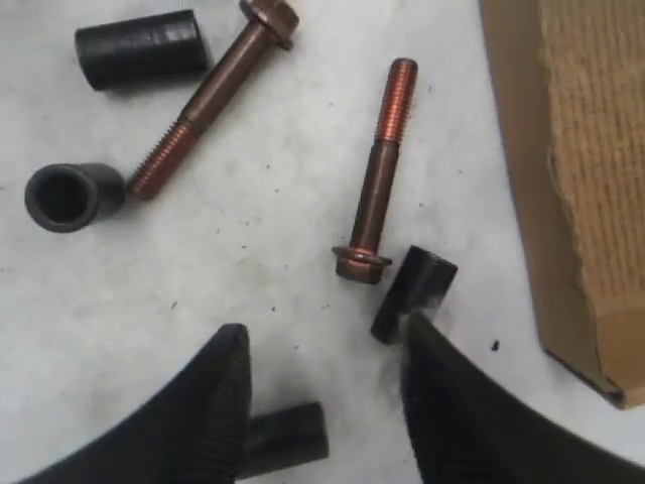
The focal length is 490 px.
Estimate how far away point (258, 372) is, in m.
0.181
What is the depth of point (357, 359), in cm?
18.8
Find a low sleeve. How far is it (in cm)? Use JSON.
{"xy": [287, 440], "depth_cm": 17.4}
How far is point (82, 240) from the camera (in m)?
0.165
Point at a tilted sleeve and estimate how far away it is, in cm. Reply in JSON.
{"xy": [412, 292], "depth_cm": 17.5}
